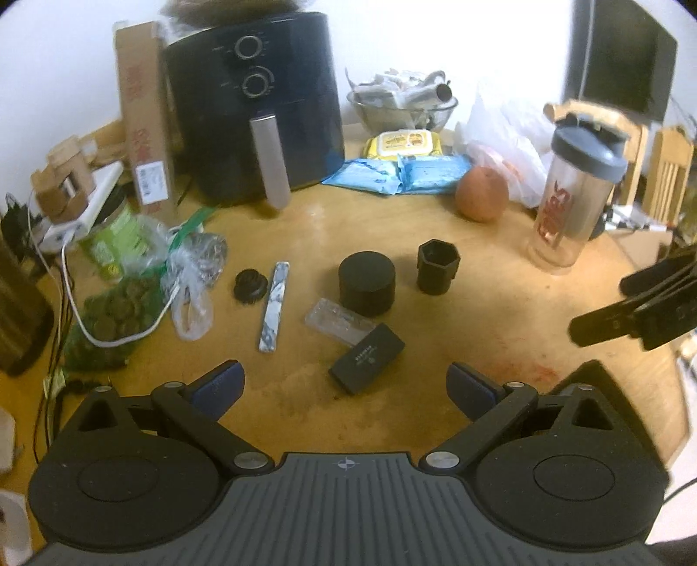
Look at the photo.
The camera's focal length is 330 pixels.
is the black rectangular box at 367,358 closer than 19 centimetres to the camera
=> No
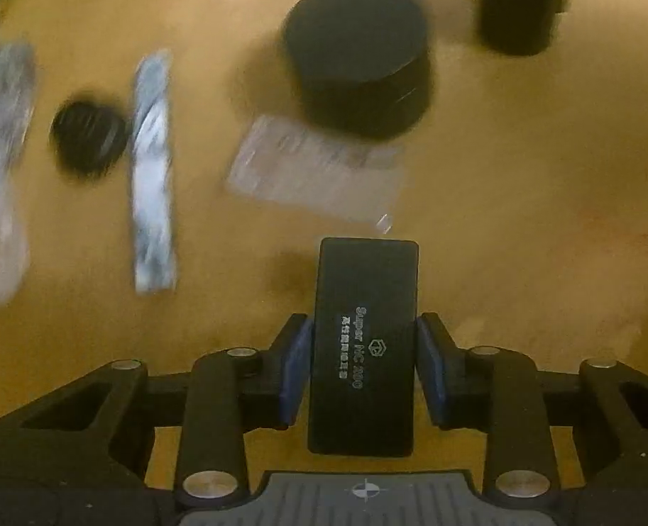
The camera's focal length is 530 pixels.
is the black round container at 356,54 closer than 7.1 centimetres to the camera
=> No
